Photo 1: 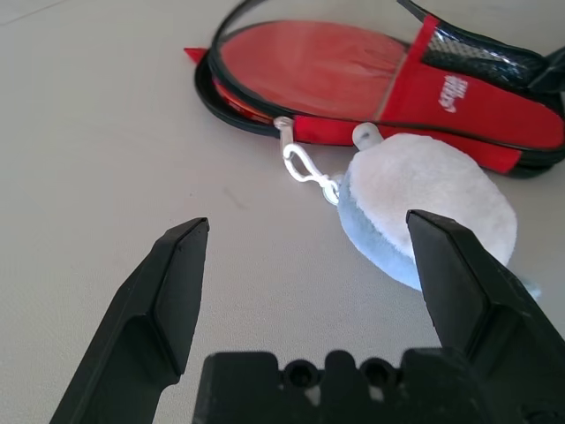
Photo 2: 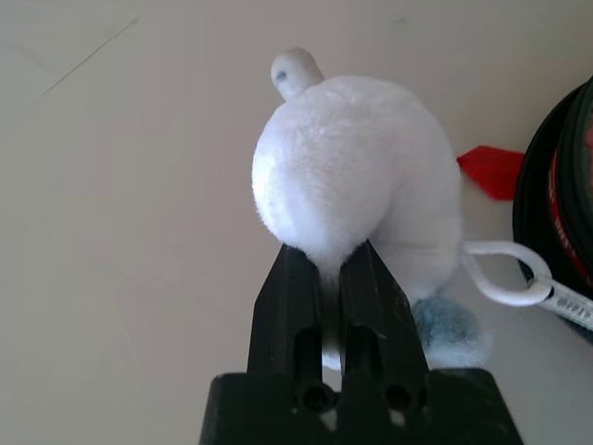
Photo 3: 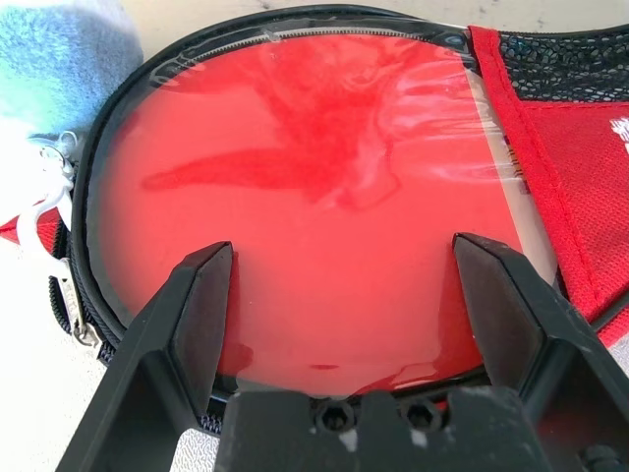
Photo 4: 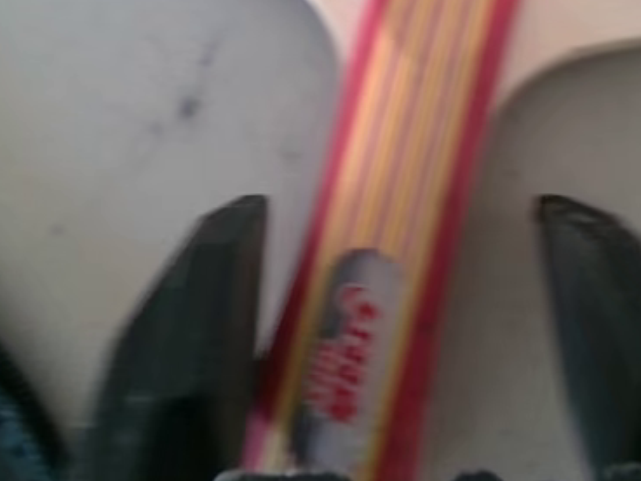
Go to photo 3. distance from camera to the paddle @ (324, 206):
0.139 meters
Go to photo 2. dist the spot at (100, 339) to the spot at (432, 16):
0.283 meters
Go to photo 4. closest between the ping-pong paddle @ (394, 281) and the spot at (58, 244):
the ping-pong paddle @ (394, 281)
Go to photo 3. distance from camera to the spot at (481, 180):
0.141 meters
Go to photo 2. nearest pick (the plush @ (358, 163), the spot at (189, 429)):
the plush @ (358, 163)
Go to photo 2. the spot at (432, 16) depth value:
0.255 meters
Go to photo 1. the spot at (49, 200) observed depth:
0.227 meters
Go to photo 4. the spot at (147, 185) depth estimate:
0.136 meters
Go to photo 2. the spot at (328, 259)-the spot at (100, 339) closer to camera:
the spot at (328, 259)
